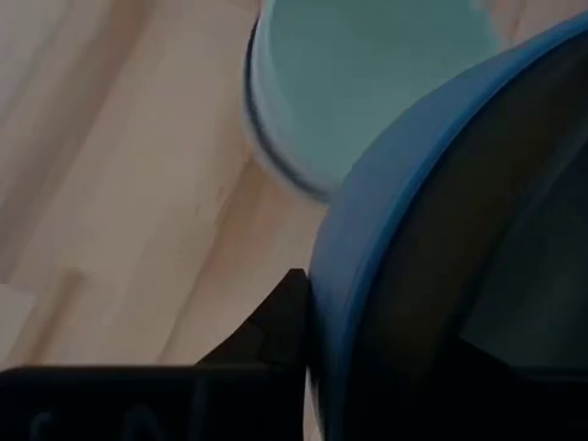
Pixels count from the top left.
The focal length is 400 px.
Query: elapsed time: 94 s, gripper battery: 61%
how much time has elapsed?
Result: 94 seconds
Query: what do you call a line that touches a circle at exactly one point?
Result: it's called a tangent.
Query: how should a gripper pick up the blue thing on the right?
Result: pinch it gently by its rim and keep it level as you lift.
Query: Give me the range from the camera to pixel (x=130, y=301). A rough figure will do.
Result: 0.28 m
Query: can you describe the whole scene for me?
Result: it's a dim, slightly blurry close-up looking down at a pale wooden surface. a big curved blue object with a dark inside fills the right side, and a round pale green thing sits near the top. dark parts, likely the gripper, run along the bottom edge.
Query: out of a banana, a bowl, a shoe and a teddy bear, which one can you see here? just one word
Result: bowl
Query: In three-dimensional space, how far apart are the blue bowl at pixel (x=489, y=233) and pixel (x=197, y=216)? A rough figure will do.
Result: 0.26 m
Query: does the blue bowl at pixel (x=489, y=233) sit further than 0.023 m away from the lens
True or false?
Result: true
